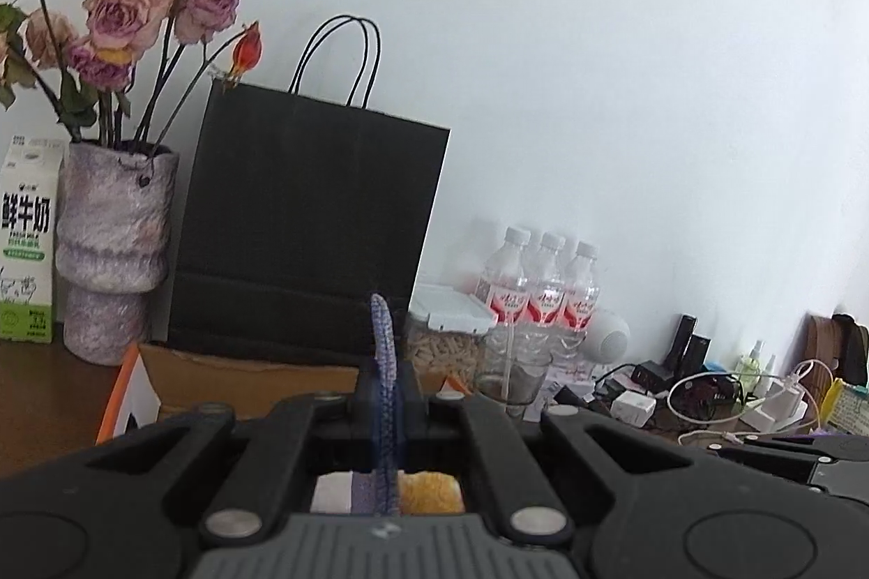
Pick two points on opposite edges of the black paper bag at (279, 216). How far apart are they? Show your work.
Actual size: about 24.6 cm
Edge pixels: (188, 196), (421, 248)
Size in pixels = sqrt((421 - 188)^2 + (248 - 196)^2) = 239 px
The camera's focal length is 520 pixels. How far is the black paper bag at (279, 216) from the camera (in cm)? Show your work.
Distance = focal length * actual size / size in pixels = 520 * 24.6 / 239 = 53.5 cm
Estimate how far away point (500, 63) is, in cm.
64.6
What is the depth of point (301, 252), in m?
0.535
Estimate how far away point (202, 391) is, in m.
0.470
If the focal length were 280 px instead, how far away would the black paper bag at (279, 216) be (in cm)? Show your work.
Distance = focal length * actual size / size in pixels = 280 * 24.6 / 239 = 28.8 cm
